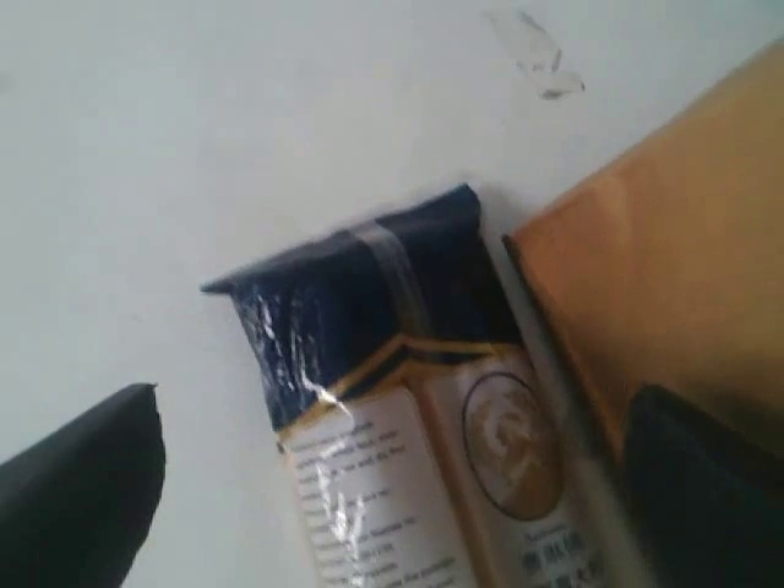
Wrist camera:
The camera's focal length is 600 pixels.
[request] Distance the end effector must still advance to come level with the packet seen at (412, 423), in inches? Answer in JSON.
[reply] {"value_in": 1.7}
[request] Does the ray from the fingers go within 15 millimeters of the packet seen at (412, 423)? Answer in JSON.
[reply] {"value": false}
